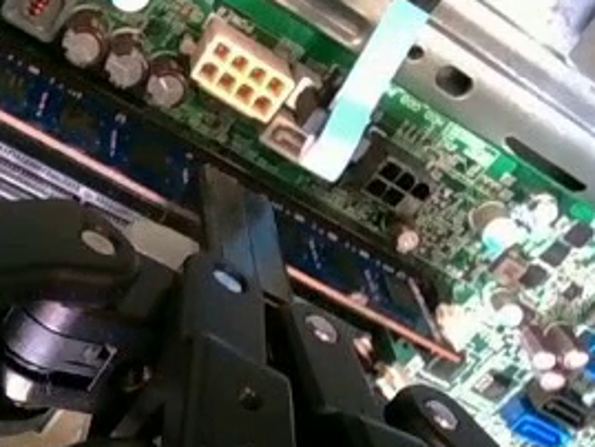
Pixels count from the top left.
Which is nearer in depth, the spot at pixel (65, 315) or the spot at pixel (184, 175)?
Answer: spot at pixel (65, 315)
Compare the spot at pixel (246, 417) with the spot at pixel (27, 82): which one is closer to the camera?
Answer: spot at pixel (246, 417)
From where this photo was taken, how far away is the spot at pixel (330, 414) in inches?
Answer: 4.0
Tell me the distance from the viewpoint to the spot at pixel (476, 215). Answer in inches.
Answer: 8.1
